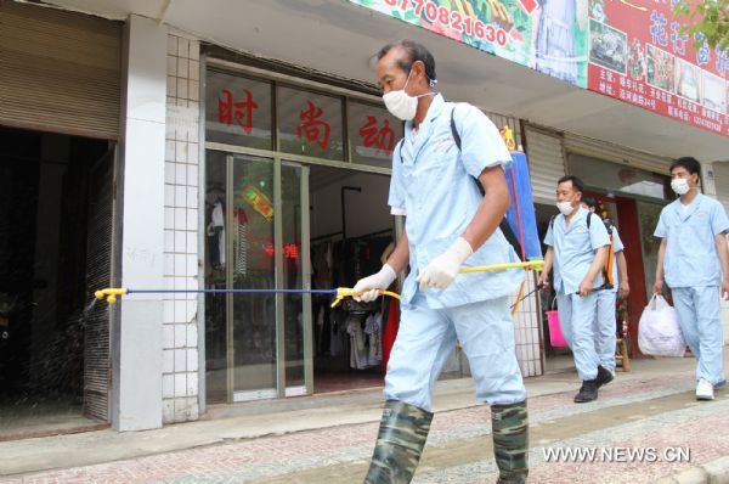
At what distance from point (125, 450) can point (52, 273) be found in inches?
181

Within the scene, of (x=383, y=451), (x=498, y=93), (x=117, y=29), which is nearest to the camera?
(x=383, y=451)

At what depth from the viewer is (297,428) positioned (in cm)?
437

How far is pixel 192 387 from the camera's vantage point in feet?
15.9

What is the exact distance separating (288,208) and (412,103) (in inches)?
140

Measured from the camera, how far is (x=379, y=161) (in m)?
6.85

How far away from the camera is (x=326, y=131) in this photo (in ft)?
20.9

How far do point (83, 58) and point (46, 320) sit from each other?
13.5 ft

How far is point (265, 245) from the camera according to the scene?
5.75 meters

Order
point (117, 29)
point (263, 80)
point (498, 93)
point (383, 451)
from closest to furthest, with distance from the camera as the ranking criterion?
point (383, 451)
point (117, 29)
point (263, 80)
point (498, 93)

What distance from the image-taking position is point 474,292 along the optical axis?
2.26m

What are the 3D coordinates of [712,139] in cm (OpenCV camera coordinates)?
(560, -165, 926)

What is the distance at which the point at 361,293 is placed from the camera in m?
2.62

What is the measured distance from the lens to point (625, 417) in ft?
14.1

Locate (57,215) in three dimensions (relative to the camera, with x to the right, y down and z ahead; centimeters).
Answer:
(-411, -35, 771)

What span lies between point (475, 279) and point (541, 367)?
5.88 meters

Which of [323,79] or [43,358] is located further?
[43,358]

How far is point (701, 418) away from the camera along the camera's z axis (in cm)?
411

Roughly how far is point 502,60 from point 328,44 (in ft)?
6.05

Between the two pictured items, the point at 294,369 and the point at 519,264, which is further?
the point at 294,369

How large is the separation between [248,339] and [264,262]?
2.55 feet

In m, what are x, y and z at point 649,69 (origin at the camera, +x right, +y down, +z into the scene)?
(3.78, -2.28, 7.64)

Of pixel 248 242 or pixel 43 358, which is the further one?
pixel 43 358
